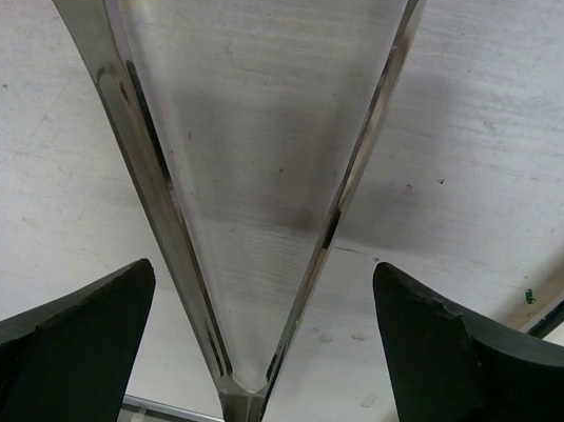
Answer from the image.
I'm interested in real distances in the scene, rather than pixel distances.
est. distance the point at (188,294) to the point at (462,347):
13.8 centimetres
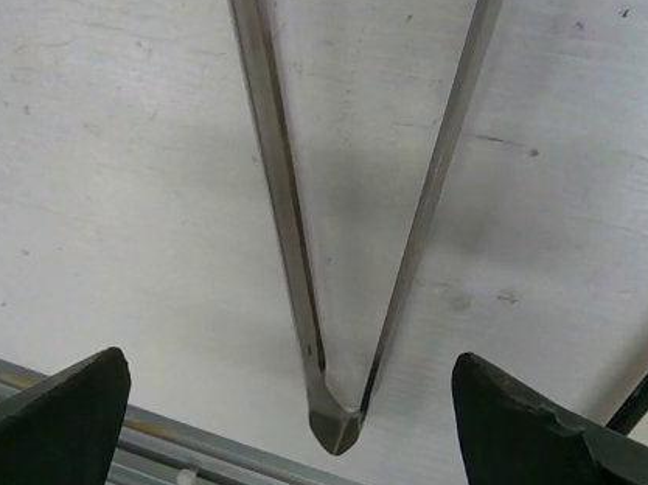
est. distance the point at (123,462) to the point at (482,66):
26.4 centimetres
